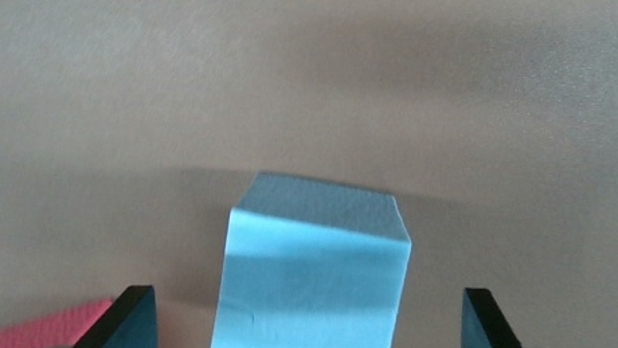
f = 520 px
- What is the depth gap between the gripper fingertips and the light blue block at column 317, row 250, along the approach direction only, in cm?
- 0.7 cm.
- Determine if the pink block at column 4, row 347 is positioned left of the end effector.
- Yes.
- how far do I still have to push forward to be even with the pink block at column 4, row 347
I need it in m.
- 0.050 m.
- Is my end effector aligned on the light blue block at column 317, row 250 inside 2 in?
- Yes.
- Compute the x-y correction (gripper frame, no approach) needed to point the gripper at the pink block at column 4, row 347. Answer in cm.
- 13.2 cm left, then 3.8 cm down.
